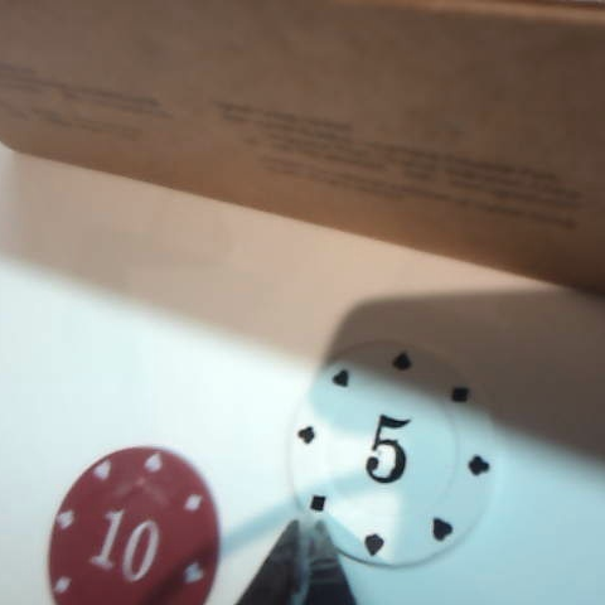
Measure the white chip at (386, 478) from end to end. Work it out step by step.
Physical size ≈ 3.9 cm
Edges: (362, 560), (424, 352)
Apparent size = √((424 − 362)² + (560 − 352)²) = 217 px
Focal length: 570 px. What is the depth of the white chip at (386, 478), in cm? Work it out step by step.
Depth = focal length × physical size ÷ apparent size = 570 × 3.9 ÷ 217 = 10.2 cm
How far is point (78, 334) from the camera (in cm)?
13.2
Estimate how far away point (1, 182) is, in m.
0.151
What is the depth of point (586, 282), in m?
0.098
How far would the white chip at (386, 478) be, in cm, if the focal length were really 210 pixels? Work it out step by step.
Depth = focal length × physical size ÷ apparent size = 210 × 3.9 ÷ 217 = 3.8 cm
